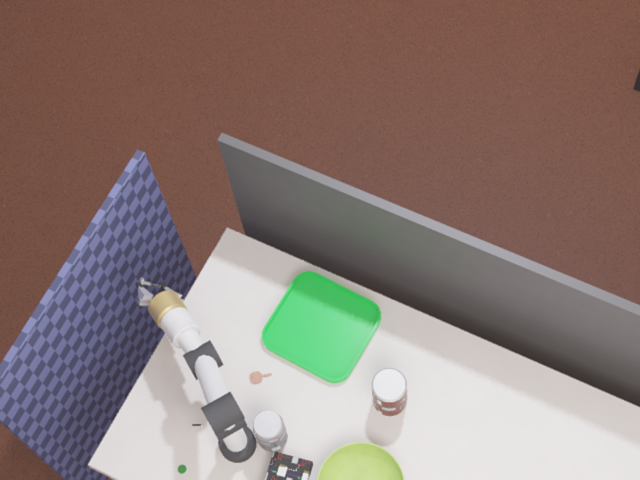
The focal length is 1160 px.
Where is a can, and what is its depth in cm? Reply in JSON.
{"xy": [389, 391], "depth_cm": 239.4}
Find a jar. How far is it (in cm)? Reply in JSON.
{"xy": [270, 430], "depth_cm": 238.1}
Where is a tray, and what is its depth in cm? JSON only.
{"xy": [321, 326], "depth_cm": 258.0}
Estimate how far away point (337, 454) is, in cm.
242.1
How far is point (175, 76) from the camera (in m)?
3.732
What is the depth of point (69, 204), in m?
3.558
